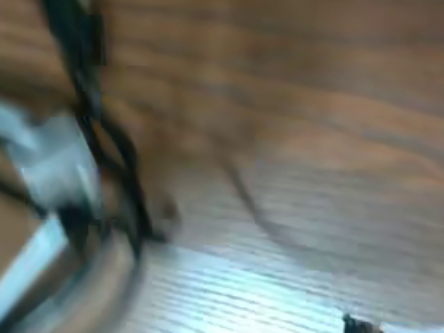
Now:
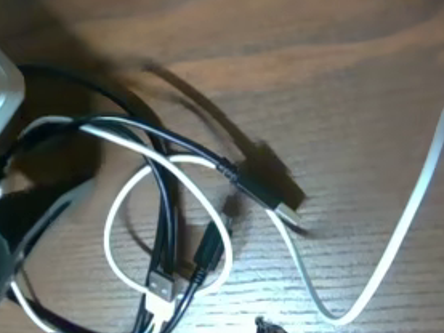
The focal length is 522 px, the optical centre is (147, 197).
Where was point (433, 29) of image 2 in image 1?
out of view
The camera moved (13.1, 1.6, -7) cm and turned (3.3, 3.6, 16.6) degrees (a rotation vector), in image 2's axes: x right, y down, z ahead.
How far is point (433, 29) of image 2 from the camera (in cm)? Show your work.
Match in image 1: out of view, so can't triangulate
Depth by eye ~ 20.2 cm
